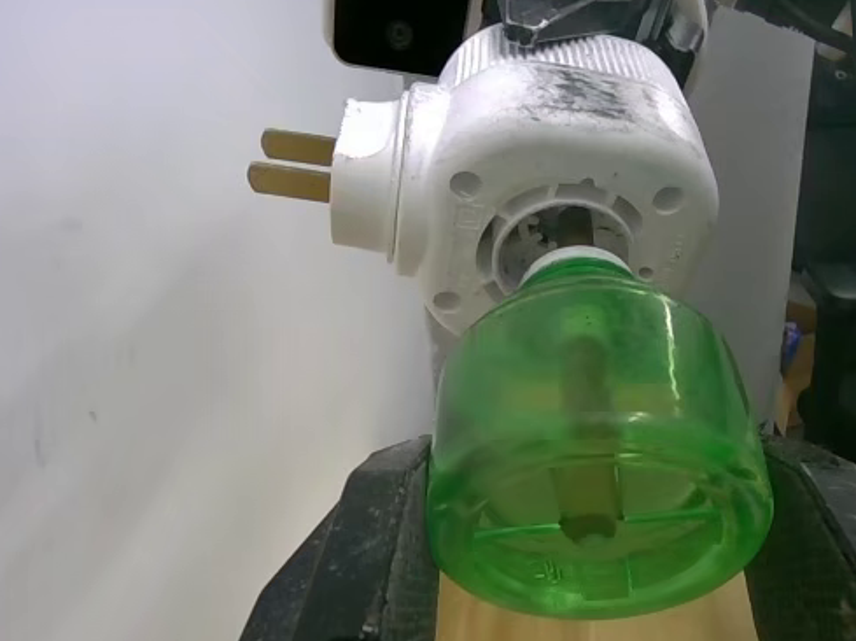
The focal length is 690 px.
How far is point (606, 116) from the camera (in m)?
0.115
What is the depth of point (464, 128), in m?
0.114
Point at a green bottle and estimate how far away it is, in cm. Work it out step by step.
Pixel: (597, 477)
Opposite edges: (436, 421), (760, 450)
Size in the image = sqrt((760 - 436)^2 + (450 - 421)^2) = 325 px
Physical size ≈ 3.8 cm
Distance from the camera = focal length * physical size / size in the image = 690 * 3.8 / 325 = 8.1 cm
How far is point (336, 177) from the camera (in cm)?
12.1
